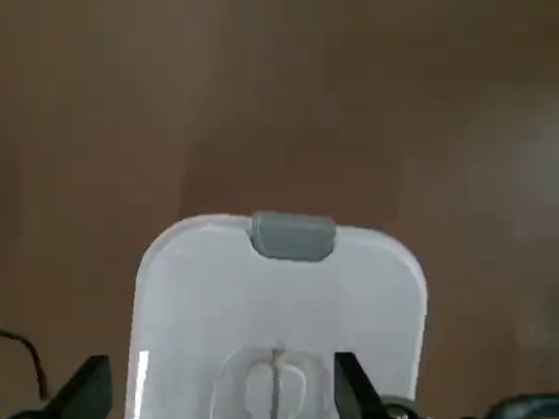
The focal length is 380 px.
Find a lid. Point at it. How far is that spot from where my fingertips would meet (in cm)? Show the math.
Where the fingertips would meet: pixel (225, 355), depth: about 15.6 cm
Lid: pixel (248, 303), depth: about 29.8 cm
Ahead = object depth - fingertip depth = 29.8 - 15.6 = 14.2 cm
Right of the fingertips: about 1.0 cm
Down from the fingertips: about 0.9 cm
Straight-line distance = sqrt(ahead^2 + right^2 + down^2) = sqrt(14.2^2 + 1.0^2 + 0.9^2) = 14.3 cm
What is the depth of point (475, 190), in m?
0.465
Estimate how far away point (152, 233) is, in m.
0.447
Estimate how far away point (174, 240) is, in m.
0.291
